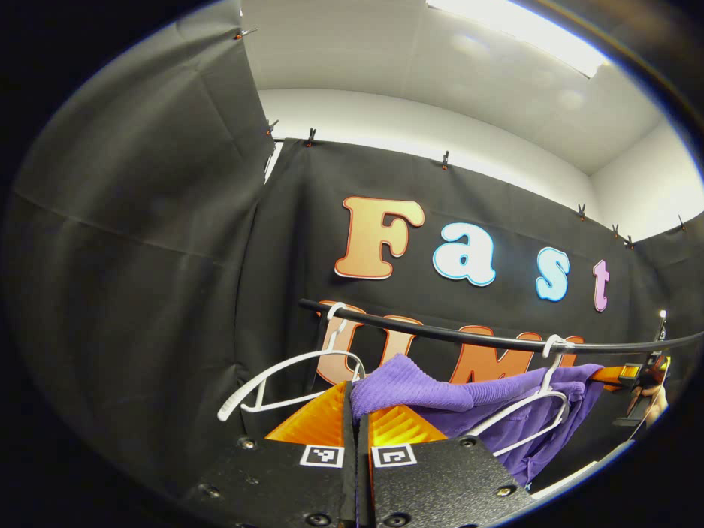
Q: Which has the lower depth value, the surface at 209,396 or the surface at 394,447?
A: The surface at 394,447
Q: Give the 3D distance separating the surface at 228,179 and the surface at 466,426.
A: 79.3 cm
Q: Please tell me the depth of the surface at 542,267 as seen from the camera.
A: 66.5 cm
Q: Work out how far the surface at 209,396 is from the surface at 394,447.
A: 72.2 cm
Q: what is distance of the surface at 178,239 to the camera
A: 42.9 cm
